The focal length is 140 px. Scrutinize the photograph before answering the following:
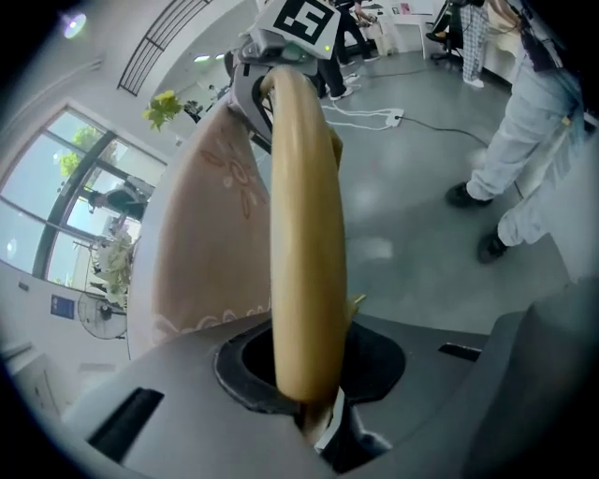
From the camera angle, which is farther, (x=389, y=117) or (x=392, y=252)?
(x=389, y=117)

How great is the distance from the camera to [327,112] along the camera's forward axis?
1239 mm

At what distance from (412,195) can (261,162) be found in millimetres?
1494

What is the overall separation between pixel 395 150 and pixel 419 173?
259 millimetres

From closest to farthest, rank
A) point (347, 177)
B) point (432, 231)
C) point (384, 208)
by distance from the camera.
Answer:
point (432, 231)
point (384, 208)
point (347, 177)

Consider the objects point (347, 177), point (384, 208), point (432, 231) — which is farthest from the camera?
point (347, 177)

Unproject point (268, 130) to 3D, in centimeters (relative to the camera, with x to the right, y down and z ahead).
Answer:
(-4.6, -13.9, 15.4)

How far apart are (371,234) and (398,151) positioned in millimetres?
660

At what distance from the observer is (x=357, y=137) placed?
38.98 inches

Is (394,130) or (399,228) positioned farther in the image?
(394,130)

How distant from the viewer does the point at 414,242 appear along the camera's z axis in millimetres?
654

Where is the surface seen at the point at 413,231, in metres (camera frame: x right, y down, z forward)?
(0.598, -0.038, 0.669)

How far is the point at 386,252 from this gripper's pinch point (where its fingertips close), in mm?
751

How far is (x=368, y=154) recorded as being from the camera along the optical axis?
2.991 feet

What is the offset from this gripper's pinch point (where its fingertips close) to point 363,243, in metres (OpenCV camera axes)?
(0.337, -0.022, 0.678)

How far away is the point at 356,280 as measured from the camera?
75.3 cm

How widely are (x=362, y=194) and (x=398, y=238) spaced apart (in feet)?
1.175

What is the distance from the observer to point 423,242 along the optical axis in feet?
2.060

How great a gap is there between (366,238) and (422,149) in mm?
777

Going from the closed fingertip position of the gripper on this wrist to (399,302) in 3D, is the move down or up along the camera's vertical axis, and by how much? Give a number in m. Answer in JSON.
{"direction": "down", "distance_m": 0.278}

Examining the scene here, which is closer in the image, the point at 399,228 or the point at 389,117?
the point at 399,228

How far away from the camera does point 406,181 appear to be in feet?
2.437

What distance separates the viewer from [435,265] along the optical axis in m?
0.570

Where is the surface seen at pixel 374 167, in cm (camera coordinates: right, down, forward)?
(48.8, -48.9, 86.6)

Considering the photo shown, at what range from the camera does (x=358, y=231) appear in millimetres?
818

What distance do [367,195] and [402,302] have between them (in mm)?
663
